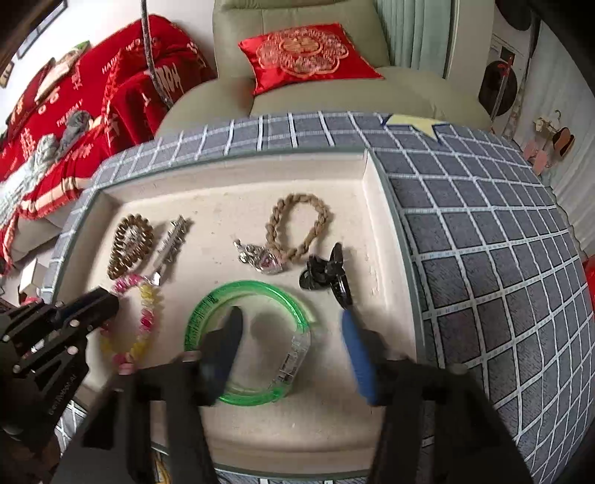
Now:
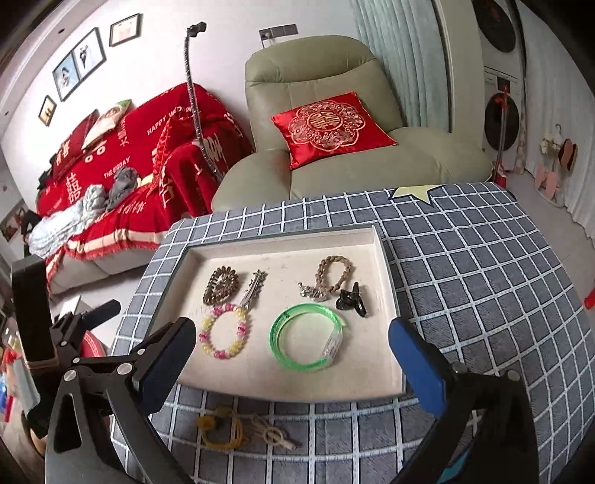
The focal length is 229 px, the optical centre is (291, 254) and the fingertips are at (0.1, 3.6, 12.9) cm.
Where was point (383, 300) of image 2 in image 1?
[381, 276]
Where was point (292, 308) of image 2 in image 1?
[223, 288]
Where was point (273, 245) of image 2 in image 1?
[208, 177]
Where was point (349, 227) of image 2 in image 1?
[325, 150]
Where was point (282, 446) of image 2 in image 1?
out of view
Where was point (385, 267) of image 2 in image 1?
[389, 220]
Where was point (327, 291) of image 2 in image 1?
[284, 258]
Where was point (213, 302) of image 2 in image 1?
[121, 272]
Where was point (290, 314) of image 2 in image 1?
[220, 298]
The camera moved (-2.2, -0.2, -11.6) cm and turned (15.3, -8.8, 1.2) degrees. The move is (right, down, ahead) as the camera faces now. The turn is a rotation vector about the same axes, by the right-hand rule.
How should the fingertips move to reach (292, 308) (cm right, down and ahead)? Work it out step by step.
In image 1: (223, 288)
Lens distortion: small
Corrected for the turn = (223, 288) rotated by (-15.3, 8.8, -1.2) degrees = (258, 354)
Parallax in y = 354 - 308 = 46 px
Pixels from centre = 354 - 254 = 100 px
Depth = (focal length · move down - pixels from centre · move ahead) / parallax = (229 · (-0.2) - 100 · (-11.6)) / 46 = (-45.8 - (-1160)) / 46 = 1114.2 / 46 = 24.2 cm
Right of the camera ≈ 0.2 cm
Down from the camera ≈ 5.8 cm
Offset = (right, down, depth) - fingertips = (0.2, 5.8, 24.2) - (0.1, 3.6, 12.9) = (0.1, 2.2, 11.3) cm
Between the fingers? no
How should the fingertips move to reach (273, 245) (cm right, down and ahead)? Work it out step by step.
In image 1: (208, 177)
Lens distortion: too large to triangulate
Depth by eye ≈ 32.5 cm
Right of the camera = (x - centre x) · depth / focal length = (273 - 291) · 32.5 / 229 = -2.6 cm
Down from the camera = (y - centre y) · depth / focal length = (245 - 254) · 32.5 / 229 = -1.3 cm
Offset = (right, down, depth) - fingertips = (-2.6, -1.3, 32.5) - (0.1, 3.6, 12.9) = (-2.7, -4.9, 19.6) cm
Between the fingers? no
